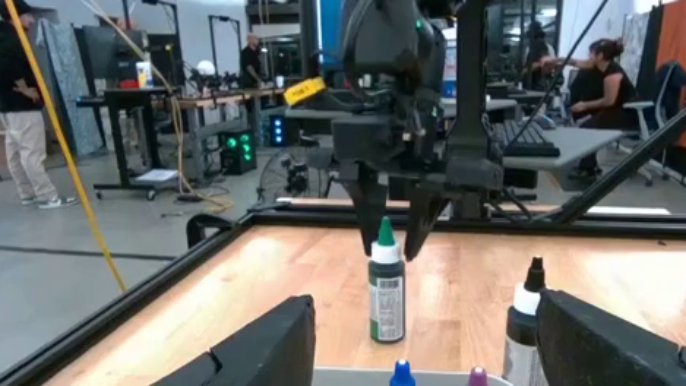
Prompt: Has the surface at [171, 214] got more than 2 m of space between it and the camera? Answer in JSON.
Response: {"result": true}

Prompt: What's the distance to the surface at [354, 201] from the camera position in meters? Answer in JSON.
Response: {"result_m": 0.440}

Prompt: The surface at [300, 222] and the surface at [328, 358]: which is further from the camera? Answer in JSON.
Response: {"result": "surface at [300, 222]"}

Prompt: how far away is the surface at [9, 304] from the camera in this shot
Use meters. Answer in JSON.
Response: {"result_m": 2.401}

Prompt: Please report the distance between the lens and the surface at [18, 227]. Use meters. Answer in JSON.
Response: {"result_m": 3.602}

Prompt: Depth to the surface at [414, 101], please. Use meters. Answer in JSON.
Response: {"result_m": 0.383}

